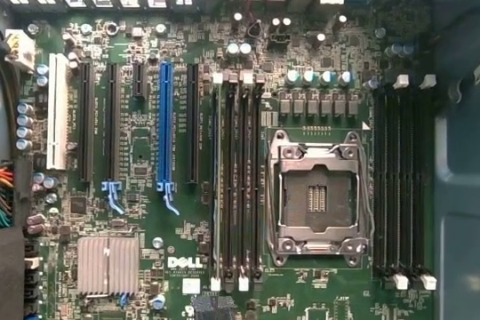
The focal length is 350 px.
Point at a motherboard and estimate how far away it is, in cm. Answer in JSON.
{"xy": [231, 159], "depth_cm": 26.7}
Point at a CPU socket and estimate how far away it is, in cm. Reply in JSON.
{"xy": [318, 213], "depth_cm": 26.6}
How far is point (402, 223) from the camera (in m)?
0.263
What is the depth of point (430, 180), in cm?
26.8
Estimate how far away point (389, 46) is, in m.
0.268
